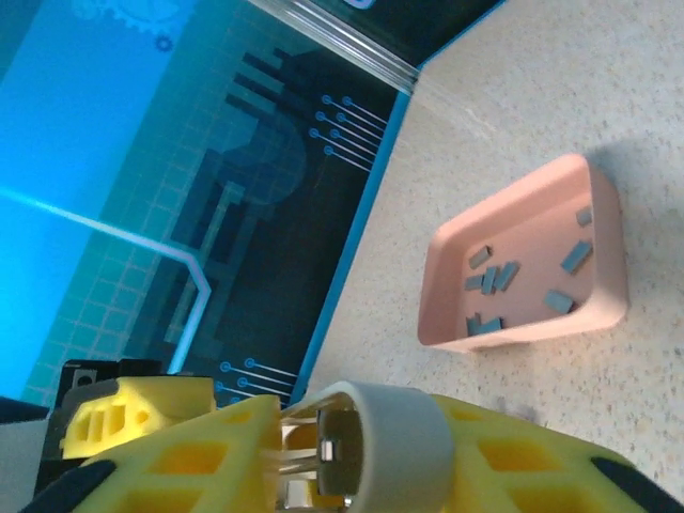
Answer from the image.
In camera coordinates, the surface at (48,87) has a depth of 64.5 centimeters.
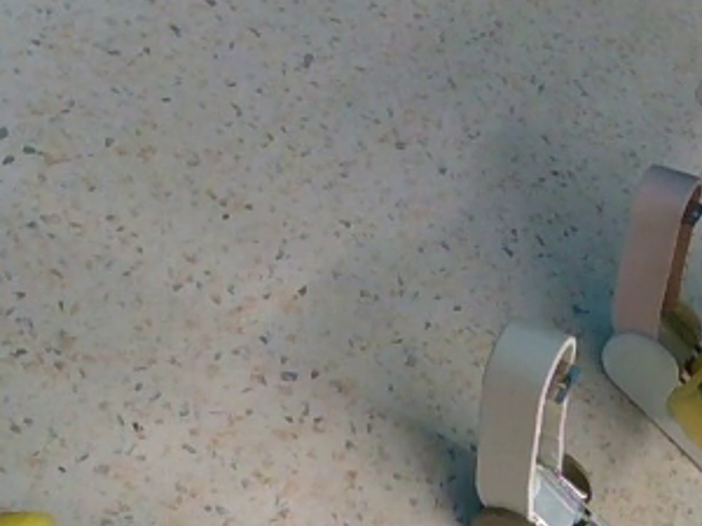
In camera coordinates, the surface at (106,291) has a depth of 25.0 centimeters.
